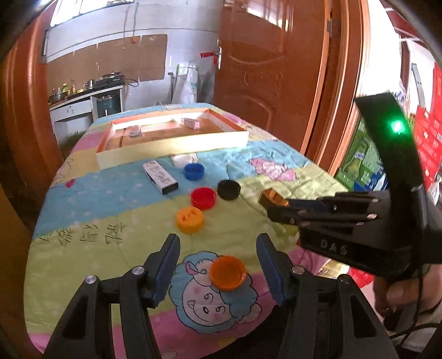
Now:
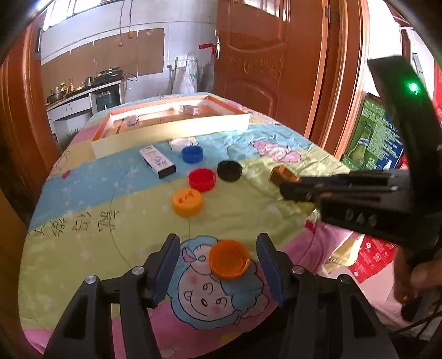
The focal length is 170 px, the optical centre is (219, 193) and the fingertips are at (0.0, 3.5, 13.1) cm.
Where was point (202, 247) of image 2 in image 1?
[203, 261]
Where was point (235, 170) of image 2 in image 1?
[234, 189]
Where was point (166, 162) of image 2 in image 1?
[169, 179]
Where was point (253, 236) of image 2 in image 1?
[249, 251]
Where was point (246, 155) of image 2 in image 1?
[244, 173]
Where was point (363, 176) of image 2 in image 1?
[345, 200]
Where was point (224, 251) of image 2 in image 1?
[223, 266]
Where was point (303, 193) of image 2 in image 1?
[289, 217]
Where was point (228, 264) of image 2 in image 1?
[227, 277]
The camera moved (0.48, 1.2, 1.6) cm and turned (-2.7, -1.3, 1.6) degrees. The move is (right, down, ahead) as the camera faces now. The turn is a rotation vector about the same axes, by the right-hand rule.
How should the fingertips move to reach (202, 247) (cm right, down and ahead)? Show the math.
Same point in image 1: (203, 261)
Lens distortion: small
Without the rotation = (203, 261) rotated by (2.7, 1.3, -1.6) degrees = (209, 252)
Parallax in x = 209 − 202 = 7 px, too small to triangulate
Depth by eye ≈ 13.5 cm
Right of the camera ≈ -1.4 cm
Down from the camera ≈ 4.5 cm
From the fingertips = (right, down, depth) − fingertips = (-1.4, 4.5, 13.5) − (0.0, 3.5, 13.1) = (-1.4, 1.0, 0.4) cm
Between the fingers? maybe
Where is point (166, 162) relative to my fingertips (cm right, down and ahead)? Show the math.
Same point in image 1: (169, 179)
Lens distortion: too large to triangulate
Depth by eye ≈ 20.8 cm
Right of the camera ≈ -6.8 cm
Down from the camera ≈ -3.9 cm
From the fingertips = (right, down, depth) − fingertips = (-6.8, -3.9, 20.8) − (0.0, 3.5, 13.1) = (-6.8, -7.4, 7.7) cm
Between the fingers? no
